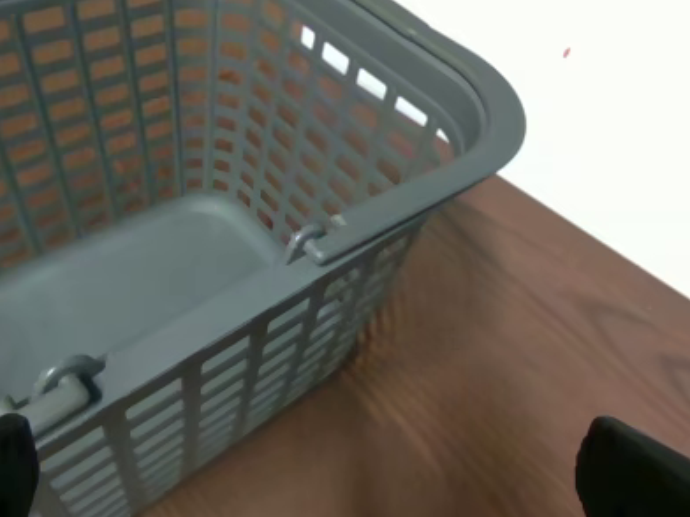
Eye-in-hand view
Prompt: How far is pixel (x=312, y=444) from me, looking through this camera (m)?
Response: 0.448 metres

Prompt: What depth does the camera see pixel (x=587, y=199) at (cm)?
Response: 64.6 centimetres

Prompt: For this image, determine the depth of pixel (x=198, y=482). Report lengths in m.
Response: 0.414 metres

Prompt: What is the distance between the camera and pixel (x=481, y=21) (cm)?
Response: 61.9 centimetres

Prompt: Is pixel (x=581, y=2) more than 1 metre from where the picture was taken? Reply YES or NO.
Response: NO

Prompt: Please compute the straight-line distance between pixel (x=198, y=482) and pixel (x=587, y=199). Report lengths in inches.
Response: 19.5 inches

